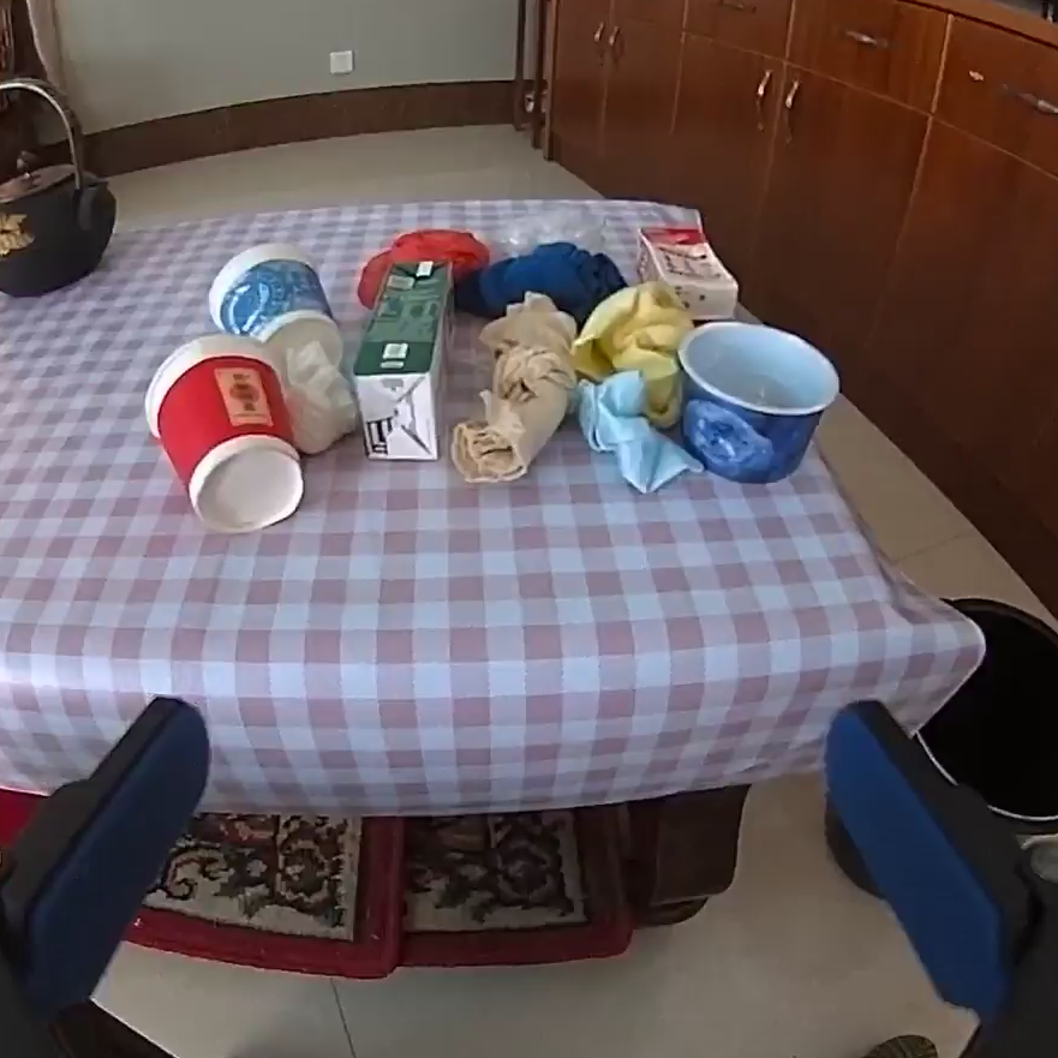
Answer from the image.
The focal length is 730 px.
Q1. What depth would a depth sensor at the camera report for the red paper cup?
A. 61.1cm
B. 31.4cm
C. 230.9cm
D. 118.7cm
A1. B. 31.4cm

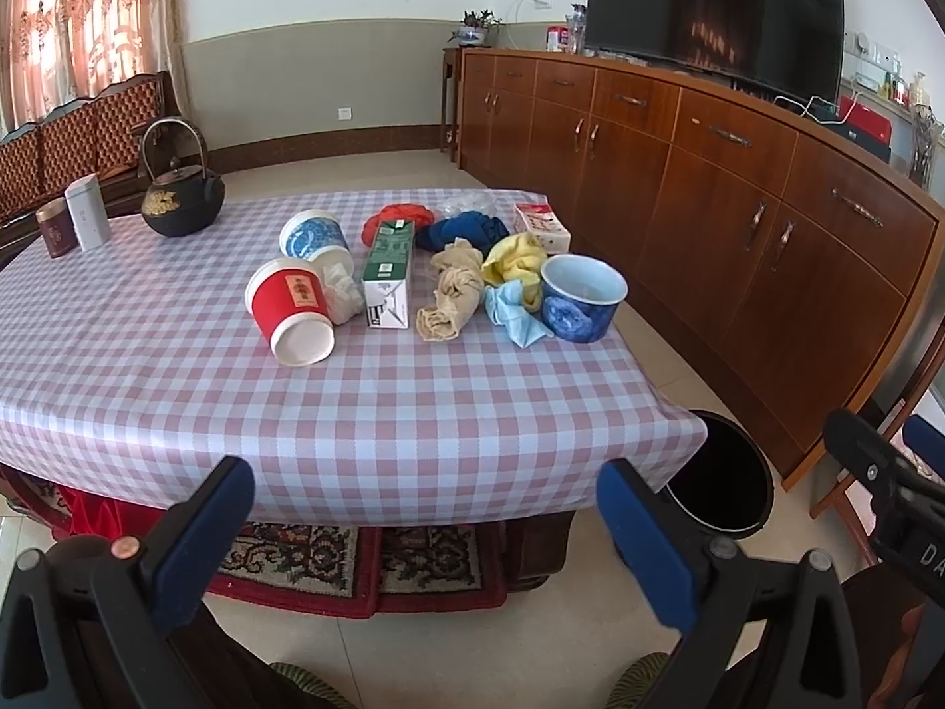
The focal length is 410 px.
Q2. What depth would a depth sensor at the camera report for the green milk carton?
A. 18.1cm
B. 34.4cm
A2. B. 34.4cm

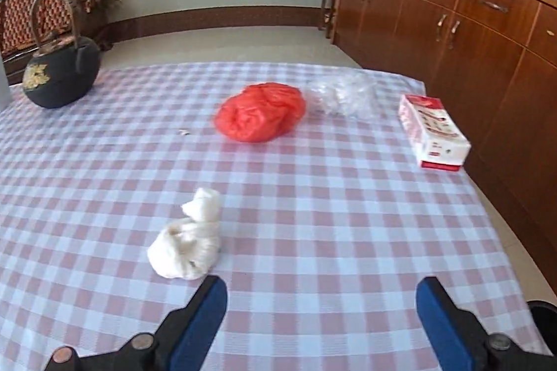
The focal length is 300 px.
Q3. What depth would a depth sensor at the camera report for the red plastic bag?
A. 26.8cm
B. 6.6cm
C. 13.3cm
D. 3.2cm
A3. A. 26.8cm

